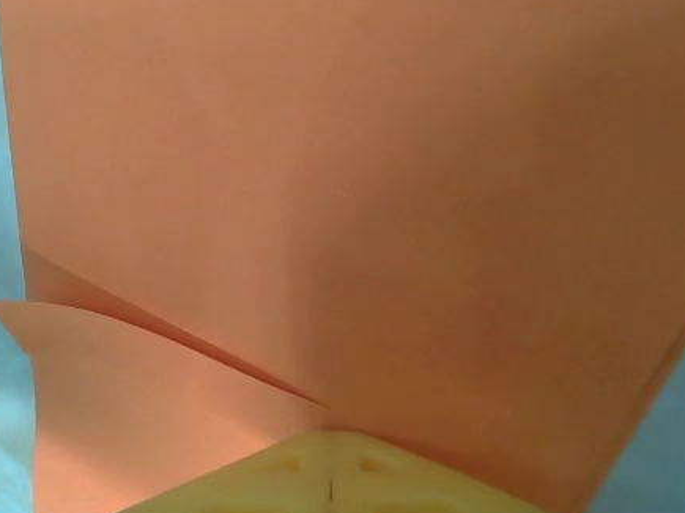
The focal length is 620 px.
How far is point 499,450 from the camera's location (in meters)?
0.080

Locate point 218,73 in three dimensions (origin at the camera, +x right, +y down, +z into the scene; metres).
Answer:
(-0.016, -0.023, 0.077)

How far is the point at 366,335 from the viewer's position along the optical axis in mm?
83

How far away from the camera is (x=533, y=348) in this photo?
7.3cm

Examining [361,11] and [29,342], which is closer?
[361,11]

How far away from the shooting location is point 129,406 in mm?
112

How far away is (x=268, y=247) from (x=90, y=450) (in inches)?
2.75

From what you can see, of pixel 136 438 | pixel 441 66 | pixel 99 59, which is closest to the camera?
pixel 441 66

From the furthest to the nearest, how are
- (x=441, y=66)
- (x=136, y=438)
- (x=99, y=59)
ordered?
(x=136, y=438) > (x=99, y=59) > (x=441, y=66)

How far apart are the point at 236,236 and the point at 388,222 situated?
0.023m

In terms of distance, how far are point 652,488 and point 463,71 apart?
2.07 inches

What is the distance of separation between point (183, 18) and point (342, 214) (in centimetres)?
3.2

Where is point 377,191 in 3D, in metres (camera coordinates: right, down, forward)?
(0.004, -0.008, 0.074)

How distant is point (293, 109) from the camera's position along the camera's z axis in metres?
0.074

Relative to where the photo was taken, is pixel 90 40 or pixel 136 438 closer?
pixel 90 40

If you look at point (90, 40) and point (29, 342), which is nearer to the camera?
point (90, 40)

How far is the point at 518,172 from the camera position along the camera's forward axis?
0.214 feet

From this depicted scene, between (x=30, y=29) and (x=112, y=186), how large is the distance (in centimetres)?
2.6

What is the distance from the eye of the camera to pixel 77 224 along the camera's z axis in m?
0.100

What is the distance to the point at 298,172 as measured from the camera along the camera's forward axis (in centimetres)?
7.8

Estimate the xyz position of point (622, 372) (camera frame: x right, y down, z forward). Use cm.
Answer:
(3.1, 1.3, 6.9)

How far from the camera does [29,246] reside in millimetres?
109
